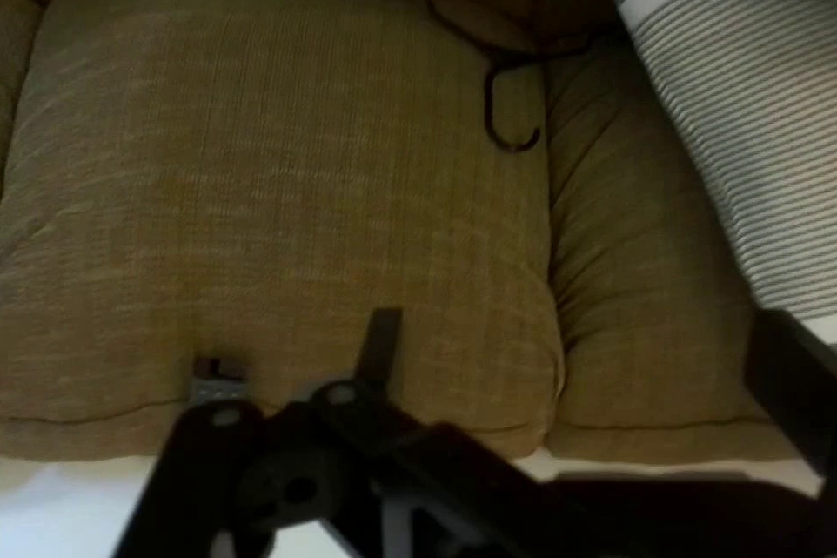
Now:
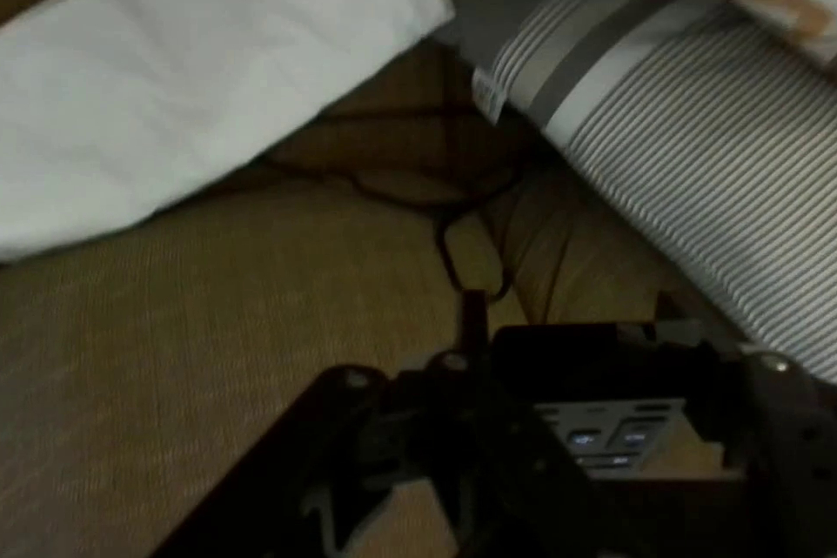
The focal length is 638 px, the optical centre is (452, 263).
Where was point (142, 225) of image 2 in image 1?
out of view
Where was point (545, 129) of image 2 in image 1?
[621, 6]
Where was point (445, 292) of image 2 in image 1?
[476, 127]
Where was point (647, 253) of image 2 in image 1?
[678, 158]
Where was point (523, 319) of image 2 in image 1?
[544, 181]
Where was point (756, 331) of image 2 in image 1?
[741, 254]
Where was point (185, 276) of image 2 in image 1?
[256, 38]
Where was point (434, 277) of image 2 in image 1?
[471, 112]
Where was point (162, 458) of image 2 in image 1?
[196, 180]
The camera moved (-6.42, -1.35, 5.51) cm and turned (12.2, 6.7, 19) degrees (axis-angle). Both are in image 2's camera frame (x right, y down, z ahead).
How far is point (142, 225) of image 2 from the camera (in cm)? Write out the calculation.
In image 1: out of view, so can't triangulate
Depth ≈ 57.8 cm
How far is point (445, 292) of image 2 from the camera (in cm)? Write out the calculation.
In image 1: (476, 127)
Lens distortion: small
Corrected for the turn = (476, 127) rotated by (-12.2, -6.7, -19) degrees = (380, 274)
Disparity in x = 380 − 445 = -65 px
Pixels from centre = 380 − 452 = -72 px
Depth = (focal length × move right − pixels from centre × move ahead) ÷ disparity = (638 × (-6.42) − (-72) × 5.51) ÷ (-65) = (-4095.96 − (-396.72)) ÷ (-65) = -3699.24 ÷ (-65) = 56.9 cm
